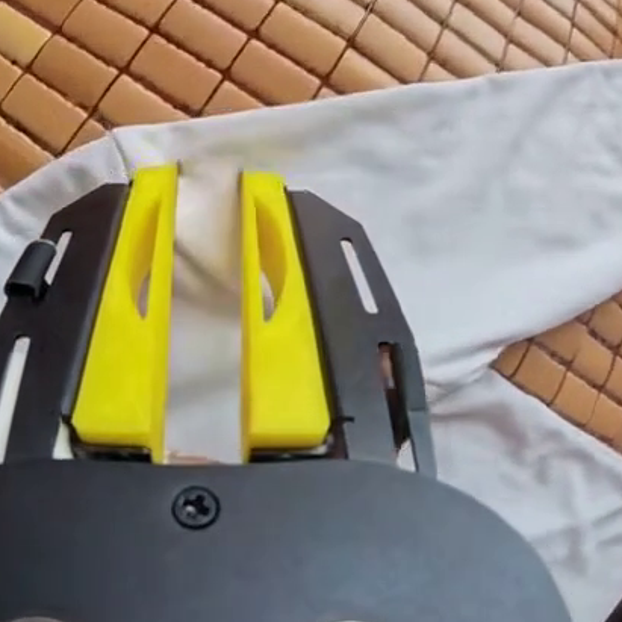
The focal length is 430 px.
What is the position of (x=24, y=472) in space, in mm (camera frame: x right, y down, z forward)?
(-38, 26, 51)

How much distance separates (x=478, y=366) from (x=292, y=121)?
0.163 m

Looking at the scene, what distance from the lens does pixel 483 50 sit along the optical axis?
0.230m

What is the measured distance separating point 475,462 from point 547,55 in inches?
10.41

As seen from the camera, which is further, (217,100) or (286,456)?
(217,100)

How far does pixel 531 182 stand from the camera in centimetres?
23.8

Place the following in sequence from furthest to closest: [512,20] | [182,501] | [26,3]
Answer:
1. [512,20]
2. [26,3]
3. [182,501]

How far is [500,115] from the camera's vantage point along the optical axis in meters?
0.227

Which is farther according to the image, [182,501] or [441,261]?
[441,261]

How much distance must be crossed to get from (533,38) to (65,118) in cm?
30.7

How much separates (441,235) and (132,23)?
7.86 inches

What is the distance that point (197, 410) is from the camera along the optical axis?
0.663ft

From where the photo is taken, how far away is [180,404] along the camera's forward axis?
0.200m

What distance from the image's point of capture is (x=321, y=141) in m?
0.203

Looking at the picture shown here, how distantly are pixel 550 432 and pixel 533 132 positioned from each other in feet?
0.614

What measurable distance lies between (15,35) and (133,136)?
9.7 cm

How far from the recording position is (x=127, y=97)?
178 mm

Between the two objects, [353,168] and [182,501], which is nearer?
[182,501]

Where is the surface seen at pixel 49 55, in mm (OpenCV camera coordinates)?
(-133, -126, 163)

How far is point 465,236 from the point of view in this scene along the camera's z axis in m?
0.227

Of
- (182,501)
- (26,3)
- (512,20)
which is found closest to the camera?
(182,501)

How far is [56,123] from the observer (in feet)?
0.555

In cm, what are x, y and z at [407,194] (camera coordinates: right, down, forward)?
(5.1, -5.7, 21.5)
